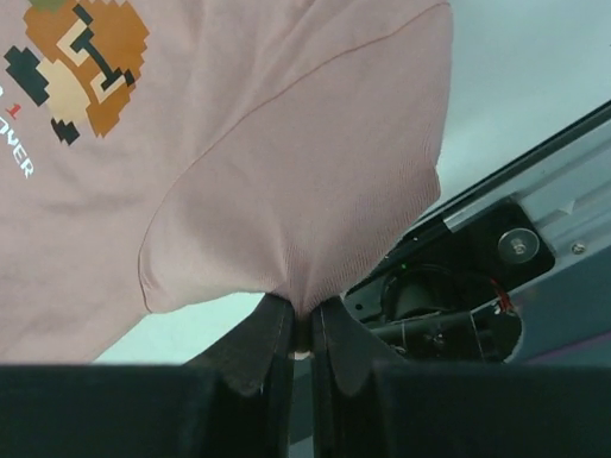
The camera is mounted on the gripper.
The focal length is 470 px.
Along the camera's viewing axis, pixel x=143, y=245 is 15 inches out.
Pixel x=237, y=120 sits 12 inches from the camera.
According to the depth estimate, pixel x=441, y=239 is 14 inches from the camera.
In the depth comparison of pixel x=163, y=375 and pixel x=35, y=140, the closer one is pixel x=163, y=375.
